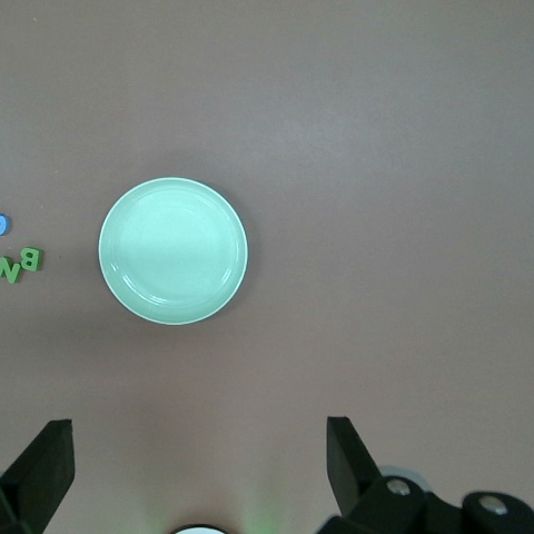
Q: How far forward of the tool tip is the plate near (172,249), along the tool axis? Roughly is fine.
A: 17 inches
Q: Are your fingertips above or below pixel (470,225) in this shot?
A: below
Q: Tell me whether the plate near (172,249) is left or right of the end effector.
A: left
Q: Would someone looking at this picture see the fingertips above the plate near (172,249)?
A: no
